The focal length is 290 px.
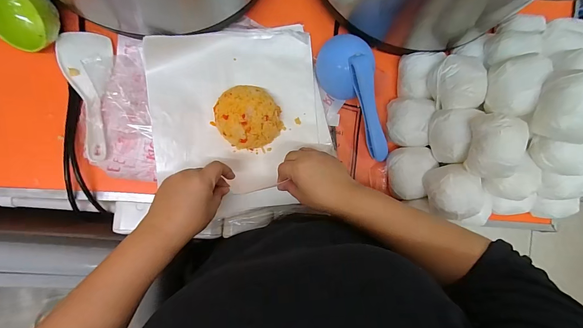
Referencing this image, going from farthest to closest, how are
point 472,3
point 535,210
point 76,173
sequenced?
point 535,210 > point 76,173 > point 472,3

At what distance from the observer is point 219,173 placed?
0.371 m

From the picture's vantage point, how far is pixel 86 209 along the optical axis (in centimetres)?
46.3

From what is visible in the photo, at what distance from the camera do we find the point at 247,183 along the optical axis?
1.503 ft

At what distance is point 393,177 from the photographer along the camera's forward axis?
0.460 meters

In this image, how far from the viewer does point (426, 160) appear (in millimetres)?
443

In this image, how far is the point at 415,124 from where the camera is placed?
439 mm

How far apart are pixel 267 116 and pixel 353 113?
15.1cm

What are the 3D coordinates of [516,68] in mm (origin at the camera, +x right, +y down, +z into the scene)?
(297, -126, 376)

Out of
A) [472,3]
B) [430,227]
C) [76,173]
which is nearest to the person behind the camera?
[430,227]

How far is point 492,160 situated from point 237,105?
0.354 metres

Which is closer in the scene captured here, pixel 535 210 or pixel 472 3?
pixel 472 3

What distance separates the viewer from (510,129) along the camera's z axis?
14.23 inches

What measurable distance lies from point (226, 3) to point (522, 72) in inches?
15.99

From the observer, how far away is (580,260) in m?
1.406

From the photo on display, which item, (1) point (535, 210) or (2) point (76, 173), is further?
(1) point (535, 210)

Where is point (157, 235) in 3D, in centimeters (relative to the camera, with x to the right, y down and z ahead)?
(-14.6, 7.9, 32.2)

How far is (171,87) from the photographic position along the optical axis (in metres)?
0.439

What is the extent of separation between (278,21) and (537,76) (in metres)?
0.387

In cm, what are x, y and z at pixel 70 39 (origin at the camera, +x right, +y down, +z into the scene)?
(-31.3, -17.6, 43.6)

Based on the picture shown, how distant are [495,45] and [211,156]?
18.12 inches

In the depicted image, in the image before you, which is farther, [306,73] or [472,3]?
[306,73]

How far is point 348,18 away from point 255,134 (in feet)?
0.754
